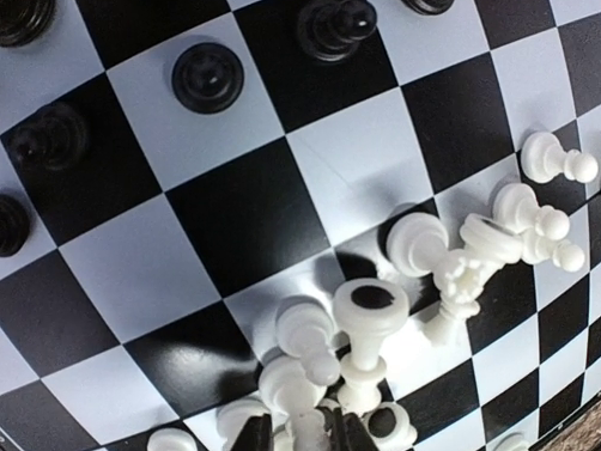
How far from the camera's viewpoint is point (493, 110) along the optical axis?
4.14 inches

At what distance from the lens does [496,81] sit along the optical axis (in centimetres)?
10.3

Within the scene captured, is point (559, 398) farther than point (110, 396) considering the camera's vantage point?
Yes

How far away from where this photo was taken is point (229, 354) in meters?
0.110

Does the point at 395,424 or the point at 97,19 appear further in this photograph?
the point at 395,424

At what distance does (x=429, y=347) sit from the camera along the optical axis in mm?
126

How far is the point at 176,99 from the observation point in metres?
0.086

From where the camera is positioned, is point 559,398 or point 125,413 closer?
point 125,413

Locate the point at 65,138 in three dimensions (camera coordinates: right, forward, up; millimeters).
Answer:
(-49, 75, 18)

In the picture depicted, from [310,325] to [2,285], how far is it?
8.4 cm

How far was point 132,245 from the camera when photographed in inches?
3.72

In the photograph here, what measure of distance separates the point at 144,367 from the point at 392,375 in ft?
0.252

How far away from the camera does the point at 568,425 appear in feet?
0.581

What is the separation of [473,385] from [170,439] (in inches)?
4.29

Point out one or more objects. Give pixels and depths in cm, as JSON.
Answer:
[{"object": "board", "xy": [222, 213], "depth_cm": 9.7}]

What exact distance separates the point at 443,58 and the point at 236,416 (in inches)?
4.60

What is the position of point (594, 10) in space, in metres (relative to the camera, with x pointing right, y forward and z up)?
(0.103, 0.104, 0.074)

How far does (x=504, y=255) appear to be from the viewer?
99 millimetres
